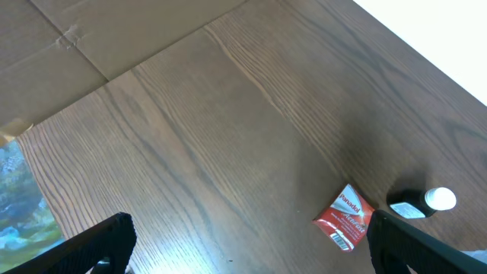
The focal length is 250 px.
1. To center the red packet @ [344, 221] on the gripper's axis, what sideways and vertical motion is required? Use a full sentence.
In the tool frame, pointing the fingers straight at the red packet @ [344, 221] calls for a shift of 16.0 cm right and 22.4 cm down.
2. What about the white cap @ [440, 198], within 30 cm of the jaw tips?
No.
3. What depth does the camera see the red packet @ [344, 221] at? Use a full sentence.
The camera sees the red packet @ [344, 221] at a depth of 39.7 cm.
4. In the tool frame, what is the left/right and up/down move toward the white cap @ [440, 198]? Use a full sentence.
In the gripper's frame, pointing the fingers straight at the white cap @ [440, 198] calls for a shift of 27.0 cm right and 15.2 cm down.
